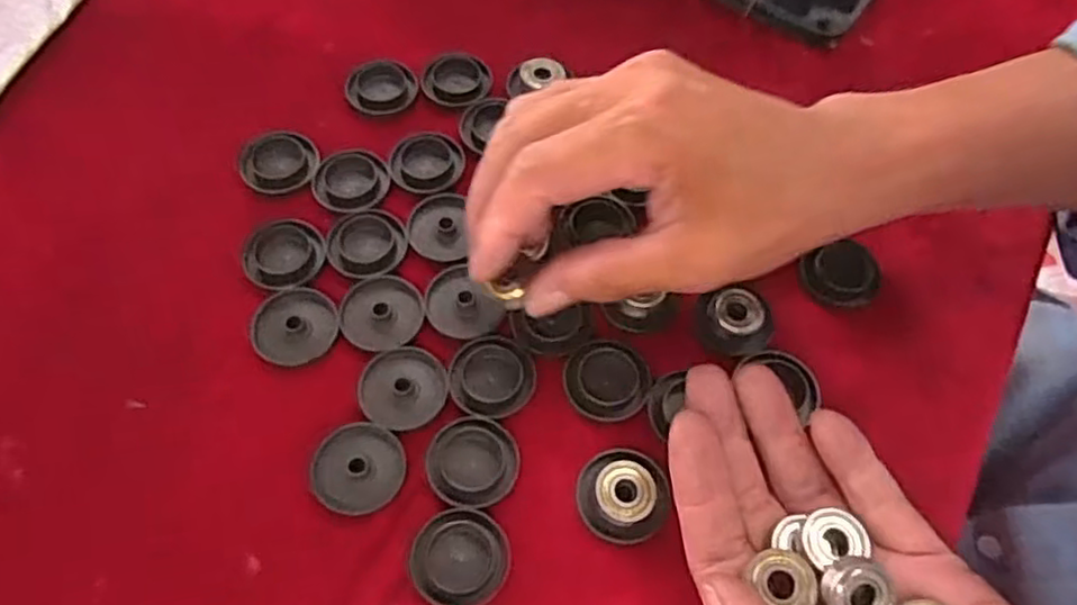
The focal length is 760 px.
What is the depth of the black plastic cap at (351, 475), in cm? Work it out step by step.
Edges: (309, 469), (407, 469)
Actual size ≈ 3.5 cm
Size in pixels = 407 - 309 = 98 px
Distance = focal length * actual size / size in pixels = 760 * 3.5 / 98 = 27.1 cm
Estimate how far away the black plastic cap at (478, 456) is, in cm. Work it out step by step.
Edges: (425, 462), (520, 462)
Actual size ≈ 3.4 cm
Size in pixels = 520 - 425 = 95 px
Distance = focal length * actual size / size in pixels = 760 * 3.4 / 95 = 27.2 cm
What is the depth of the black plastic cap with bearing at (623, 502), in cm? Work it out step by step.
Edges: (623, 447), (623, 545)
Actual size ≈ 3.5 cm
Size in pixels = 545 - 447 = 98 px
Distance = focal length * actual size / size in pixels = 760 * 3.5 / 98 = 27.1 cm
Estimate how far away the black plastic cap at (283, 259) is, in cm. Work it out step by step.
Edges: (242, 255), (325, 255)
Actual size ≈ 3.4 cm
Size in pixels = 325 - 242 = 83 px
Distance = focal length * actual size / size in pixels = 760 * 3.4 / 83 = 31.1 cm
